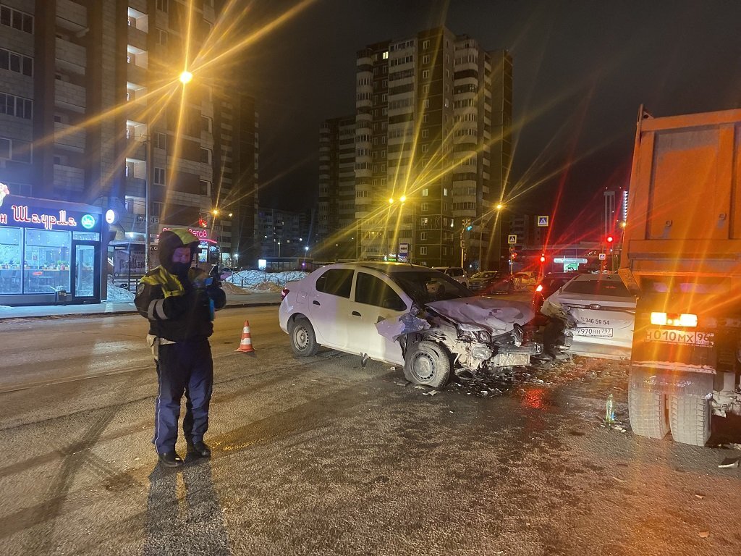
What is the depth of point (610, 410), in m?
5.812
